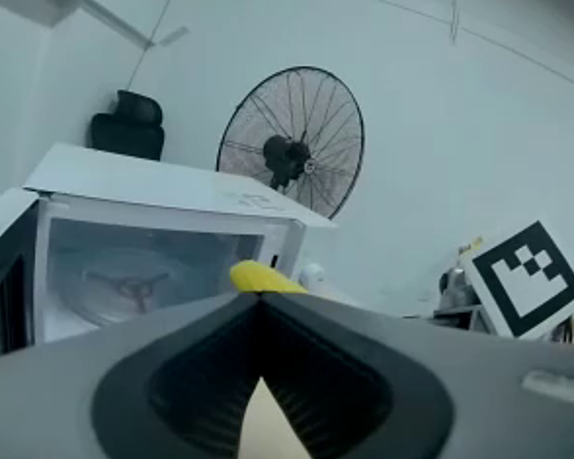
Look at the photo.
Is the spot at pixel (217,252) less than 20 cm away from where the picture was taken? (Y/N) N
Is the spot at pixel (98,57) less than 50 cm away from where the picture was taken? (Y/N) N
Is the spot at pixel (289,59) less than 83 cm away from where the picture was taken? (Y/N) N
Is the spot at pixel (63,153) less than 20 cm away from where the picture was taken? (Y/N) N
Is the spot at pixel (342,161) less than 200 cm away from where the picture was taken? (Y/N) Y
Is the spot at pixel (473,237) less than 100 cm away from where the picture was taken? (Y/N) N
